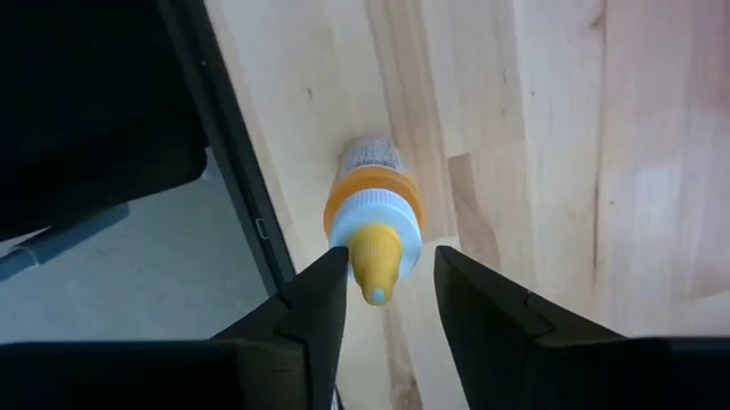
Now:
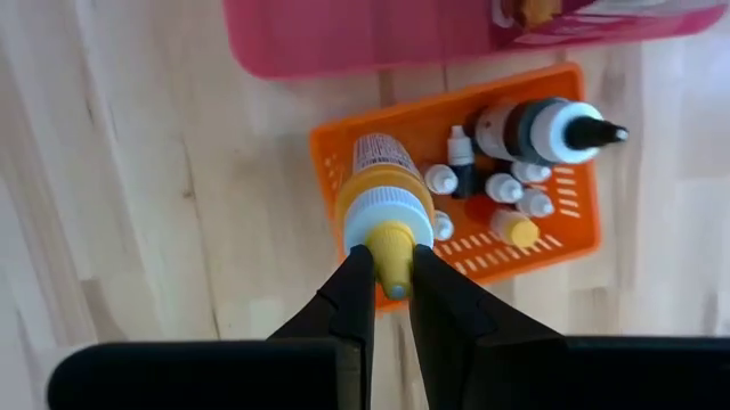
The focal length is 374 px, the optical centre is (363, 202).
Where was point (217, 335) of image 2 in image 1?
[594, 214]
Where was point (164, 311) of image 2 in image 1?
[540, 190]
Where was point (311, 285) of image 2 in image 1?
[721, 140]
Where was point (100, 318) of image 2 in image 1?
[464, 205]
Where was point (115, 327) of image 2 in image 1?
[479, 215]
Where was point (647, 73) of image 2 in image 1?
out of view
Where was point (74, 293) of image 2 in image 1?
[437, 175]
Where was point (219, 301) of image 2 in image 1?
[606, 171]
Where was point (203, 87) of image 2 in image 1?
out of view
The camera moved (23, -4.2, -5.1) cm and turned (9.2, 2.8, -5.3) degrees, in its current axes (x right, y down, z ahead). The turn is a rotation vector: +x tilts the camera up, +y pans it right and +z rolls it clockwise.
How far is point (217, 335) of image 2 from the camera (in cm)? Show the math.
Same point in image 1: (594, 214)
Lens distortion: small
Corrected for the turn = (594, 214) rotated by (-9.2, -2.8, 5.3) degrees = (569, 294)
Parallax in x = 569 - 217 = 352 px
Pixels from centre = 569 - 363 = 206 px
Depth = (focal length * move right - pixels from centre * move ahead) / parallax = (374 * 23 - 206 * (-5.1)) / 352 = (8602 - (-1050.6)) / 352 = 9652.6 / 352 = 27.4 cm
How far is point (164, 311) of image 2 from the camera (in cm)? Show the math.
Same point in image 1: (540, 190)
Lens distortion: small
Corrected for the turn = (540, 190) rotated by (-9.2, -2.8, 5.3) degrees = (518, 265)
Parallax in x = 518 - 164 = 354 px
Pixels from centre = 518 - 363 = 155 px
Depth = (focal length * move right - pixels from centre * move ahead) / parallax = (374 * 23 - 155 * (-5.1)) / 354 = (8602 - (-790.5)) / 354 = 9392.5 / 354 = 26.5 cm
